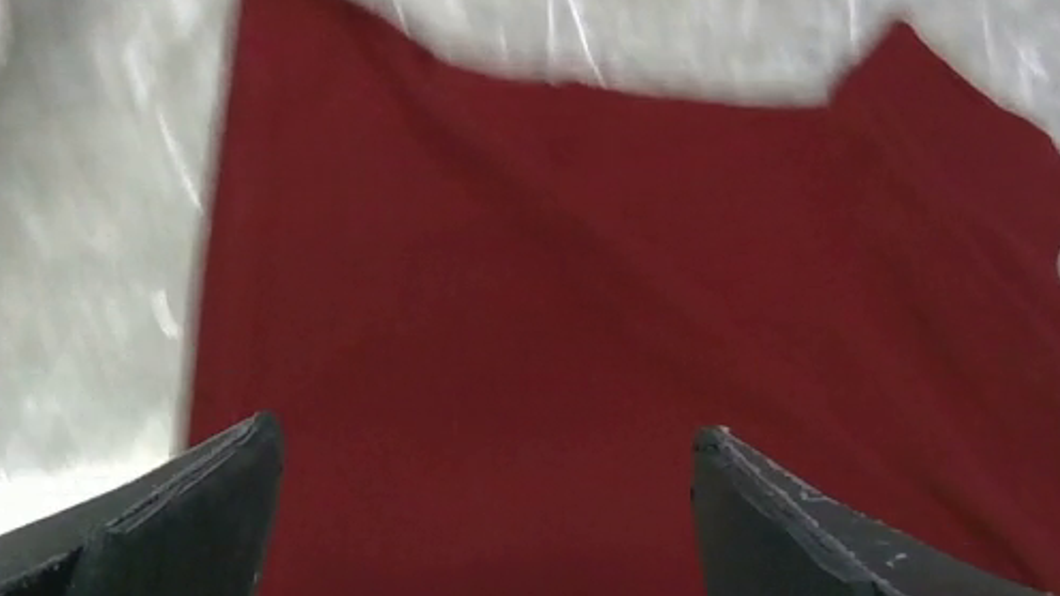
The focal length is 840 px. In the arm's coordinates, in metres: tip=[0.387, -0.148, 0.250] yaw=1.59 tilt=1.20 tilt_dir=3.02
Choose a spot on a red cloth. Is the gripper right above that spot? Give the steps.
Red cloth: pixel (492, 291)
Going straight down, the gripper lands at: (334, 532)
Error right in the image ≈ 0.068 m
Error up in the image ≈ 0.118 m
Image right, in the arm's axes = (cos(yaw), sin(yaw)) = (cos(1.59), sin(1.59)) = (-0.019, 1.000)
Image up, in the arm's axes = (-sin(yaw), cos(yaw)) = (-1.000, -0.019)
Move = error right · image right + error up · image up = 0.068 · (-0.019, 1.000) + 0.118 · (-1.000, -0.019) = (-0.119, 0.066) m
Target = tip + move = (0.387, -0.148) + (-0.119, 0.066) = (0.268, -0.082) m
Length of the move = √((-0.119)² + 0.066²) = 0.136 m
Lined up (within 0.02 m)? 0.136 ≥ 0.02, so no
